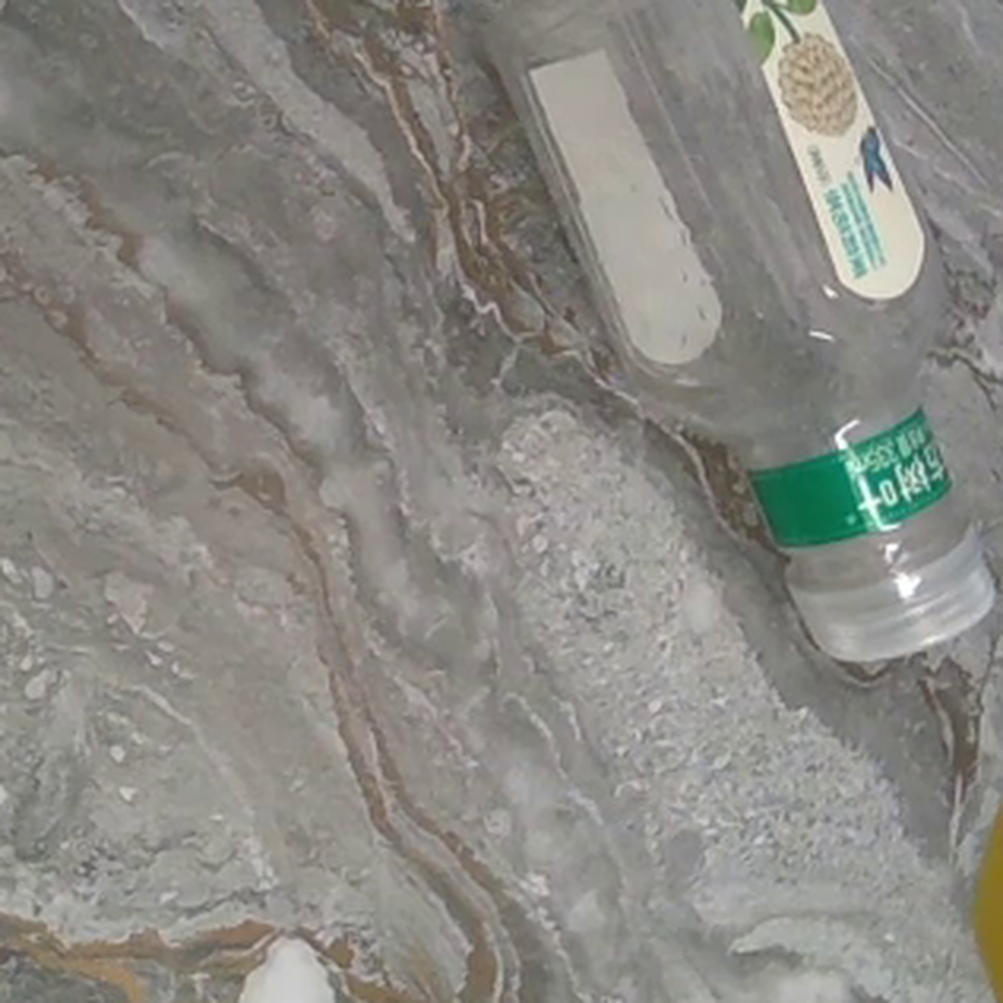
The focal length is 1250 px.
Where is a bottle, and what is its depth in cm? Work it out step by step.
Position in the image: (726, 169)
Edge pixels: (621, 352), (924, 224)
Size in pixels = sqrt((924 - 621)^2 + (352 - 224)^2) = 329 px
Physical size ≈ 6.7 cm
Distance from the camera = focal length * physical size / size in pixels = 1250 * 6.7 / 329 = 25.5 cm
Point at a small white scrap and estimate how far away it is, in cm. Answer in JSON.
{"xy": [289, 998], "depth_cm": 21.8}
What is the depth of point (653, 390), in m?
0.278
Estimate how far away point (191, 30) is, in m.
0.247
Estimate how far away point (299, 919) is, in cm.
22.2
